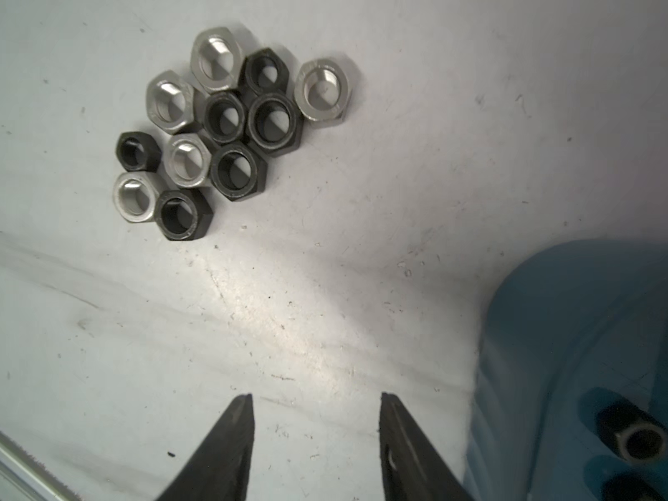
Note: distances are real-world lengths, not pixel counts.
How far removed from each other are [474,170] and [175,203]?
142 mm

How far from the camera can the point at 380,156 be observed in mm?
132

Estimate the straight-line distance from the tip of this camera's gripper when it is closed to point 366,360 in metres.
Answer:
0.057

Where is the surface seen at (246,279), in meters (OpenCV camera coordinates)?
(-0.047, 0.014, 0.146)

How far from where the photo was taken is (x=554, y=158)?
12.8 cm

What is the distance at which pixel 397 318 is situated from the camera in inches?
5.65

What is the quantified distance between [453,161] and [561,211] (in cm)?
5.2

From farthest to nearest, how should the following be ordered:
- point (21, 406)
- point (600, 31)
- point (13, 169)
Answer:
point (21, 406) > point (13, 169) > point (600, 31)

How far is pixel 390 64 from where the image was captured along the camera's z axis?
0.411ft

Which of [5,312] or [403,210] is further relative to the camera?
[5,312]

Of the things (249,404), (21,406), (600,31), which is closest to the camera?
(249,404)

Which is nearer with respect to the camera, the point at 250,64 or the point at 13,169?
the point at 250,64

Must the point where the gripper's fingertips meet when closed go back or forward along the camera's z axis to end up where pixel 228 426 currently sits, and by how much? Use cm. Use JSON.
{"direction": "back", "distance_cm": 1.9}

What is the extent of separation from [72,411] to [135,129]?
167 mm

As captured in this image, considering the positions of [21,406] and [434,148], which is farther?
[21,406]

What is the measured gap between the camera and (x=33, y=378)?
0.166m

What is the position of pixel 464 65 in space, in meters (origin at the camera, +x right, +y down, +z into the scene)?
(0.056, -0.074, 0.124)

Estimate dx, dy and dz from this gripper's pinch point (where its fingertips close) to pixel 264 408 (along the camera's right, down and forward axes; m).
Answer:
(-0.035, 0.033, 0.062)

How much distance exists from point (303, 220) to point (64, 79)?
139 millimetres

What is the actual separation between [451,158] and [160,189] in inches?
5.48

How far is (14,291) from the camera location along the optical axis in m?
0.157

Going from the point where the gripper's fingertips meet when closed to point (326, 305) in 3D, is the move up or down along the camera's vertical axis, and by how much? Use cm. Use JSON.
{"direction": "up", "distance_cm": 2.4}

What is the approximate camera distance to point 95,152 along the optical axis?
0.141 metres

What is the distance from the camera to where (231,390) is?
0.515ft

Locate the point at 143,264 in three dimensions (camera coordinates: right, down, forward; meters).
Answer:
(-0.105, 0.007, 0.149)

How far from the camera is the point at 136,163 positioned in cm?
13.6
